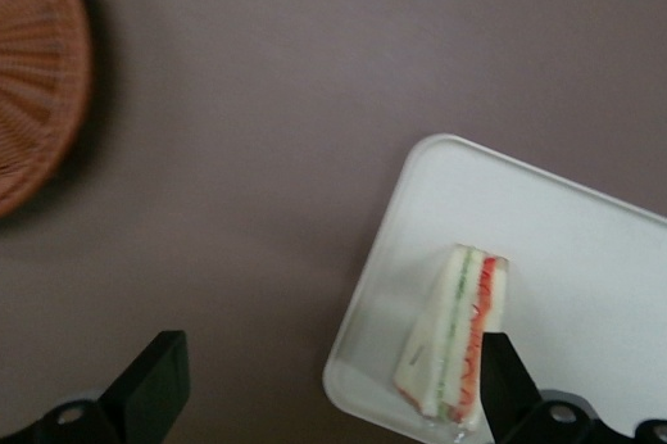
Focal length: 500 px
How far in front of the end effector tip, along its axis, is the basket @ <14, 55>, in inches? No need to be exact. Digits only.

11

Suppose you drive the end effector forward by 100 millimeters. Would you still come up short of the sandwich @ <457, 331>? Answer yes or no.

Yes.

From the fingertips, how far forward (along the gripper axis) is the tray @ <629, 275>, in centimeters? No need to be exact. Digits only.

25

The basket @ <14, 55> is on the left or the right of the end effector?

left

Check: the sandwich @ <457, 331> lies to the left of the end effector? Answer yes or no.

No.

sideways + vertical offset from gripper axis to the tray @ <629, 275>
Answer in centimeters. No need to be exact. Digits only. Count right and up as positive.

(+23, -7)

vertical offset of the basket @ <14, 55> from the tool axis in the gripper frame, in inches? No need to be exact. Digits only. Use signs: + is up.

+4

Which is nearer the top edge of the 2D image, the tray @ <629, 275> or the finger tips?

The tray @ <629, 275>.

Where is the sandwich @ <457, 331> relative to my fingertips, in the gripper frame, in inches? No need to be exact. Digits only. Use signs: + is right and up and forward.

(+3, -4, +8)

